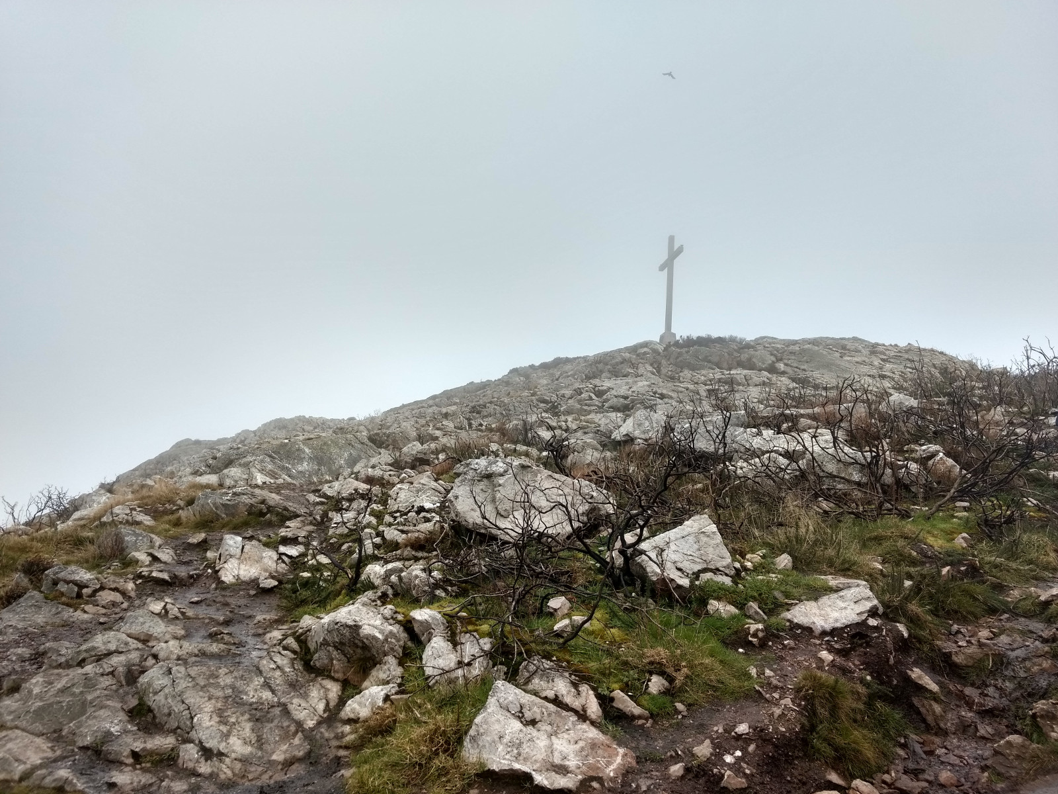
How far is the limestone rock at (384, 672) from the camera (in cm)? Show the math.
Endpoints: (361, 683), (402, 675)
Real size ≈ 33.1 cm
Size in the image = √((402 − 361)² + (683 − 675)²) = 42 px
Focal length ≈ 470 px
Depth = focal length × real size / size in the image = 470 × 33.1 / 42 = 370.4 cm
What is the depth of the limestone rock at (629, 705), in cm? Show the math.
Endpoints: (612, 692), (646, 718)
Real size ≈ 30.1 cm
Size in the image = √((646 − 612)² + (718 − 692)²) = 43 px
Depth = focal length × real size / size in the image = 470 × 30.1 / 43 = 329.0 cm
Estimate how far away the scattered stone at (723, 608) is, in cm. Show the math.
Endpoints: (707, 604), (739, 613)
Real size ≈ 30.0 cm
Size in the image = √((739 − 707)² + (613 − 604)²) = 33 px
Depth = focal length × real size / size in the image = 470 × 30.0 / 33 = 427.3 cm
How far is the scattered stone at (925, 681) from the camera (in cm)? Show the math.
Endpoints: (906, 670), (940, 696)
Real size ≈ 31.0 cm
Size in the image = √((940 − 906)² + (696 − 670)²) = 43 px
Depth = focal length × real size / size in the image = 470 × 31.0 / 43 = 338.8 cm
